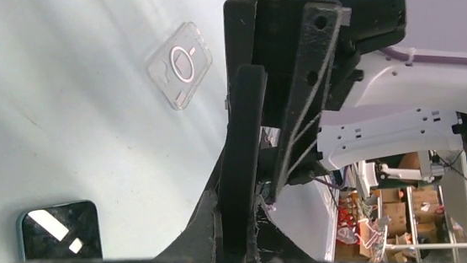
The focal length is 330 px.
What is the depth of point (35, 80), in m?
0.295
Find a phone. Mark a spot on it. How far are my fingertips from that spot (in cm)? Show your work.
Where the fingertips would meet: pixel (236, 198), depth ≈ 14.9 cm
Phone: pixel (58, 232), depth ≈ 28.5 cm
Forward = object depth - fingertip depth = 28.5 - 14.9 = 13.6 cm
Right of the fingertips ≈ -15.7 cm
Down from the fingertips ≈ 4.6 cm
Straight-line distance = sqrt(forward^2 + right^2 + down^2) = sqrt(13.6^2 + (-15.7)^2 + 4.6^2) = 21.3 cm
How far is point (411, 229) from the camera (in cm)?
431.3
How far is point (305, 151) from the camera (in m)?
0.252
